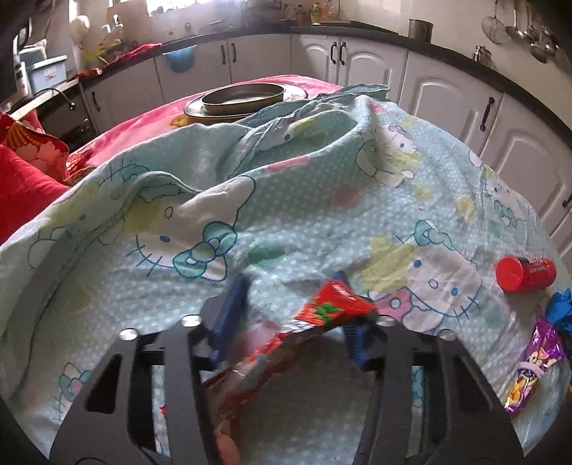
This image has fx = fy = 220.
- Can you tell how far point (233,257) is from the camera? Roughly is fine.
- roughly 127 mm
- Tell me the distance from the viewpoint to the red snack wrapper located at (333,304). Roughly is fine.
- roughly 90 mm
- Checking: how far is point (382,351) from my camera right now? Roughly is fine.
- roughly 63 mm
